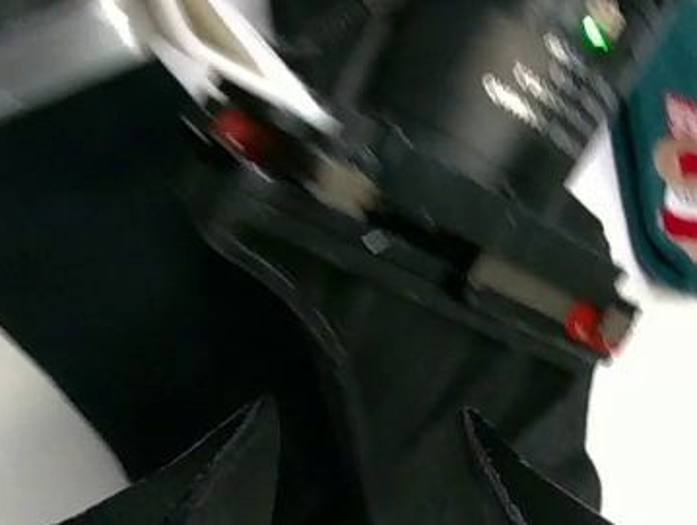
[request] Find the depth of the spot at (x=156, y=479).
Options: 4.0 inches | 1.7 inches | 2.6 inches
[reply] 4.0 inches
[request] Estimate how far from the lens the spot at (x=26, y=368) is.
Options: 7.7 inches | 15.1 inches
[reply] 7.7 inches
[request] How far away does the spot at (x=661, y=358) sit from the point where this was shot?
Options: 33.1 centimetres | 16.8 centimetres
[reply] 33.1 centimetres
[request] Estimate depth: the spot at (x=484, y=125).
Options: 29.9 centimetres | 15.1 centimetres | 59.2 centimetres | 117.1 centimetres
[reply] 15.1 centimetres
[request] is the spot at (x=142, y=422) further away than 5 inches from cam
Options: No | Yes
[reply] Yes
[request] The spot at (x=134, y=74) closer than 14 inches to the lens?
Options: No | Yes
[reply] Yes
